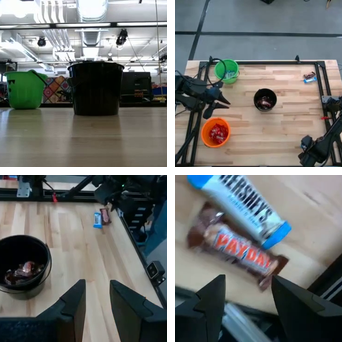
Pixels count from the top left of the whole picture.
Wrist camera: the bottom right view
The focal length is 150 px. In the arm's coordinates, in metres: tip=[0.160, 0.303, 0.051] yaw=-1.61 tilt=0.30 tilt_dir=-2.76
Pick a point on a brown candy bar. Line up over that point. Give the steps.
Brown candy bar: pixel (237, 251)
Spot straight below the gripper: (245, 255)
Error right in the picture ≈ -0.007 m
Error up in the picture ≈ 0.005 m
Picture right, in the arm's axes = (cos(yaw), sin(yaw)) = (cos(-1.61), sin(-1.61)) = (-0.039, -0.999)
Picture up, in the arm's axes = (-sin(yaw), cos(yaw)) = (0.999, -0.039)
Move = error right × picture right + error up × picture up = -0.007 × (-0.039, -0.999) + 0.005 × (0.999, -0.039) = (0.005, 0.007) m
New position = tip + move = (0.160, 0.303) + (0.005, 0.007) = (0.165, 0.310) m
Distance to move = √(0.005² + 0.007²) = 0.009 m
Lined up before the move (within 0.02 m)? 0.009 < 0.02, so yes
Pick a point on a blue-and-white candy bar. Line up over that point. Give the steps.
Blue-and-white candy bar: pixel (239, 203)
Spot straight below the gripper: (245, 255)
Error right in the picture ≈ -0.005 m
Error up in the picture ≈ 0.043 m
Picture right, in the arm's axes = (cos(yaw), sin(yaw)) = (cos(-1.61), sin(-1.61)) = (-0.039, -0.999)
Picture up, in the arm's axes = (-sin(yaw), cos(yaw)) = (0.999, -0.039)
Move = error right × picture right + error up × picture up = -0.005 × (-0.039, -0.999) + 0.043 × (0.999, -0.039) = (0.043, 0.003) m
New position = tip + move = (0.160, 0.303) + (0.043, 0.003) = (0.203, 0.306) m
Distance to move = √(0.043² + 0.003²) = 0.043 m
Lined up before the move (within 0.02 m)? 0.043 ≥ 0.02, so no
